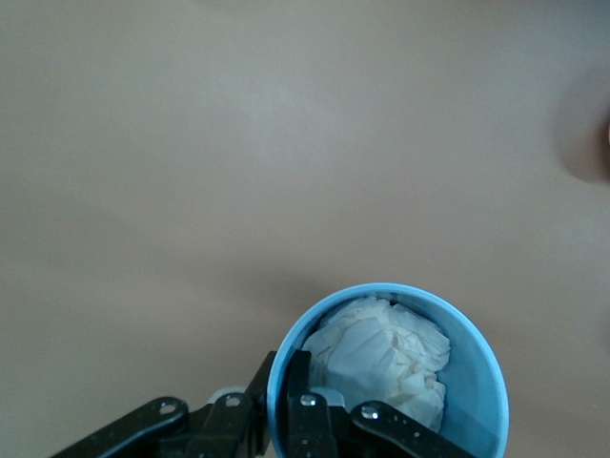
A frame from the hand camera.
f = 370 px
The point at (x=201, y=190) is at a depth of 41.2 centimetres.
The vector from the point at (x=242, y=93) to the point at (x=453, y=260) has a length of 30.6 centimetres.
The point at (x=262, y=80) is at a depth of 40.0 centimetres.
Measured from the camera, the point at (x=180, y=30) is 39.0 centimetres away.
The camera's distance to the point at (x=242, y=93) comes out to 40.1 centimetres.
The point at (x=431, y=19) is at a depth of 39.9 centimetres.
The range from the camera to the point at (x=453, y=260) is 43.3 centimetres.
